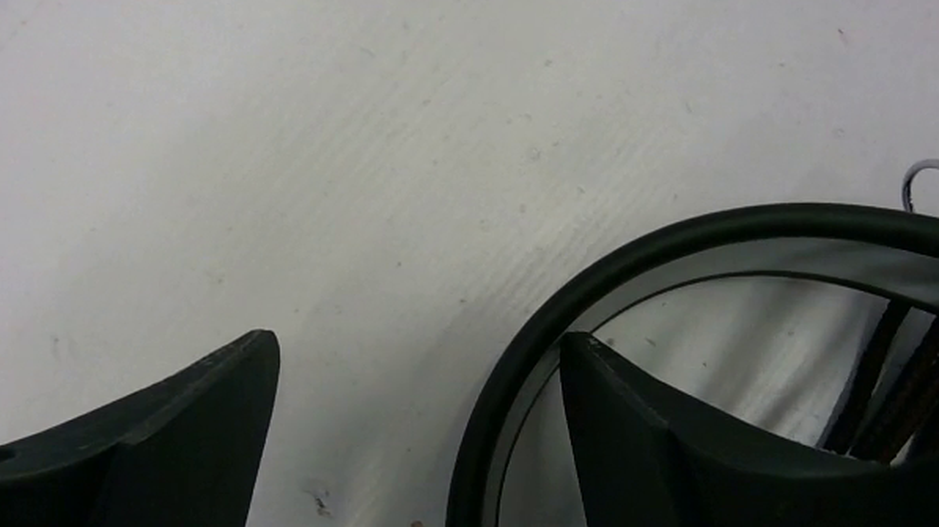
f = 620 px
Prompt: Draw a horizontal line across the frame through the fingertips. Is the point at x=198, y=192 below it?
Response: No.

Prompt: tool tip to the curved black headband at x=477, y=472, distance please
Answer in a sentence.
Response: The curved black headband at x=477, y=472 lies roughly 0.033 metres from the fingertips.

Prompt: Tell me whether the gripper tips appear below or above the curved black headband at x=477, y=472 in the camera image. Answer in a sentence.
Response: The gripper tips appear above the curved black headband at x=477, y=472 in the camera image.

